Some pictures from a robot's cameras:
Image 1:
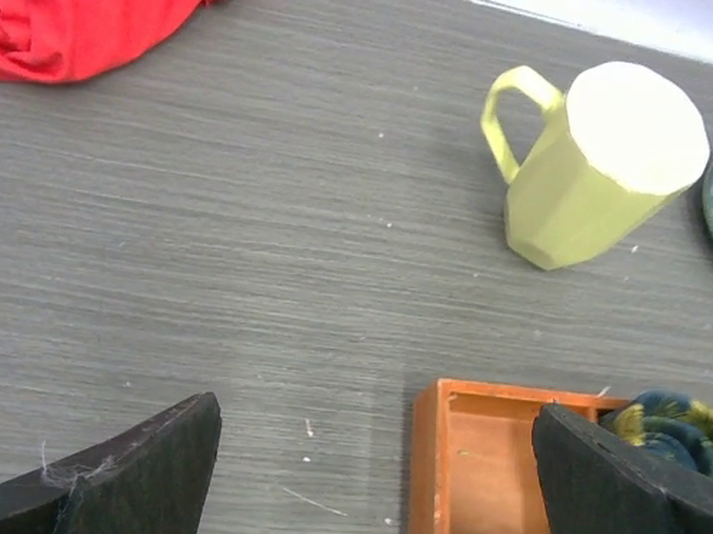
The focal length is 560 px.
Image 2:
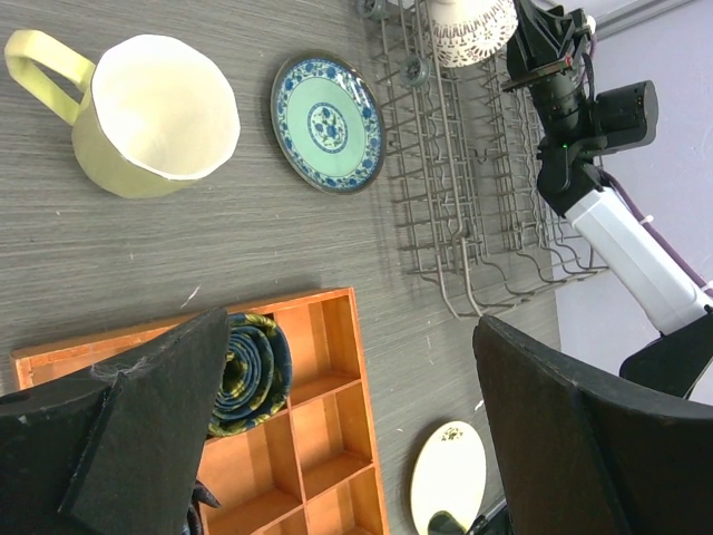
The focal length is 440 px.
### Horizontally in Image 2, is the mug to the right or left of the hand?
left

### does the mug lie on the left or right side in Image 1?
right

